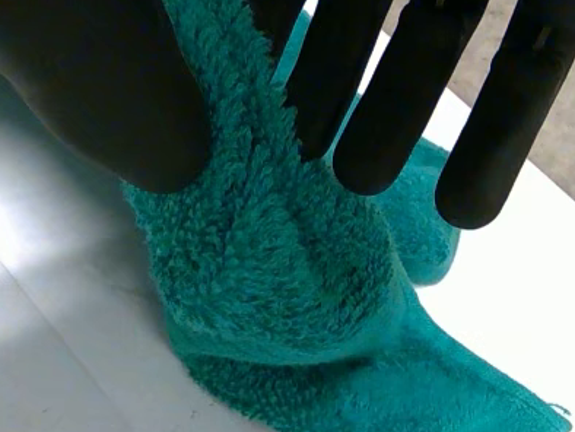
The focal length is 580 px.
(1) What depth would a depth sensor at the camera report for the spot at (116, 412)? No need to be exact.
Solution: 0.14 metres.
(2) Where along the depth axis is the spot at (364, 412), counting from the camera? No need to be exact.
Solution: 0.16 metres.
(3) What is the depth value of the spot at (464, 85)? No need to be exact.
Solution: 0.61 metres.
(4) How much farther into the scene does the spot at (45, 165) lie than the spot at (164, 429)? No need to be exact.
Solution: 0.04 metres.
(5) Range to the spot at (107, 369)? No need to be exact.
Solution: 0.15 metres.
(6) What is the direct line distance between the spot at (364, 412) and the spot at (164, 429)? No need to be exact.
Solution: 0.05 metres.
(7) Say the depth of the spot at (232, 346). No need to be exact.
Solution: 0.15 metres.
